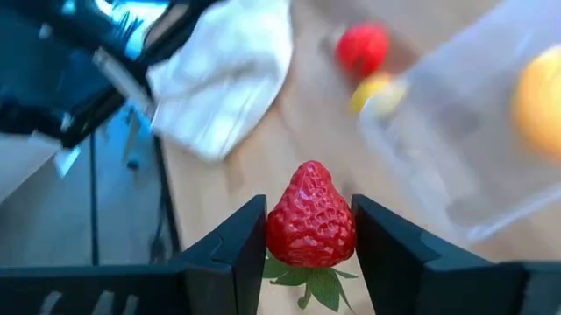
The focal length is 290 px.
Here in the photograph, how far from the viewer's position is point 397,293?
71mm

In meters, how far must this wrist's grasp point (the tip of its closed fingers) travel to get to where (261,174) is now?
0.28

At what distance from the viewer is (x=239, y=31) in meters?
0.45

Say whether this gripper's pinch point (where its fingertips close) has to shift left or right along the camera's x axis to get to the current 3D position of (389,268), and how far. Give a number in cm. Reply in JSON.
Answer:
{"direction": "right", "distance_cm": 1.7}

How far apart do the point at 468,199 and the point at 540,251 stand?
6.3 centimetres

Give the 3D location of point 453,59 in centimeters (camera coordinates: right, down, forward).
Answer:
(19.0, -11.1, 31.7)

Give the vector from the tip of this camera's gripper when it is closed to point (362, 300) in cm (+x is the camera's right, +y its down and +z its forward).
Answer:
(6.7, 12.2, 17.2)

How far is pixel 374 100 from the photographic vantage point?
0.29 meters

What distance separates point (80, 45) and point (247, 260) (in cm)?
66.8

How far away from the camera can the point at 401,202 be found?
0.29m

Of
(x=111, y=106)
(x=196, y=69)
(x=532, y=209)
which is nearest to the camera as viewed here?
(x=532, y=209)

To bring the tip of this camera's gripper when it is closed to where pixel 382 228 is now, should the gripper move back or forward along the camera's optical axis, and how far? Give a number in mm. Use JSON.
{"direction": "back", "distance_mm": 31}

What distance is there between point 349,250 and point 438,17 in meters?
0.36

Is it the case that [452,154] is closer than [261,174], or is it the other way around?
[452,154]

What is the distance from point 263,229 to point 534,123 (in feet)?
0.88

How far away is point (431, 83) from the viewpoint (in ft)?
1.05

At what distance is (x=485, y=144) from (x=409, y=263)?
0.27 metres

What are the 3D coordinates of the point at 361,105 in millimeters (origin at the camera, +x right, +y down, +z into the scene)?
(87, -60, 318)

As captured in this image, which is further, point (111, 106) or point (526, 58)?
point (111, 106)

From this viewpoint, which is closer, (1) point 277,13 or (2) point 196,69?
(1) point 277,13

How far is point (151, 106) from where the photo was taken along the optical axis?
0.58 meters

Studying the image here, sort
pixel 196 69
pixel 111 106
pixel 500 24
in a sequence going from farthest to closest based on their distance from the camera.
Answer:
pixel 111 106
pixel 196 69
pixel 500 24

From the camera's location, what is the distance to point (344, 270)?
299mm

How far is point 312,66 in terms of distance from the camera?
410 millimetres

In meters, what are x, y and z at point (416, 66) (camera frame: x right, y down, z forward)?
(0.157, -0.109, 0.335)

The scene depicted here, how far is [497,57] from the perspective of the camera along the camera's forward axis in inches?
11.65

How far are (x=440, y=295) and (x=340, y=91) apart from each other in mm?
342
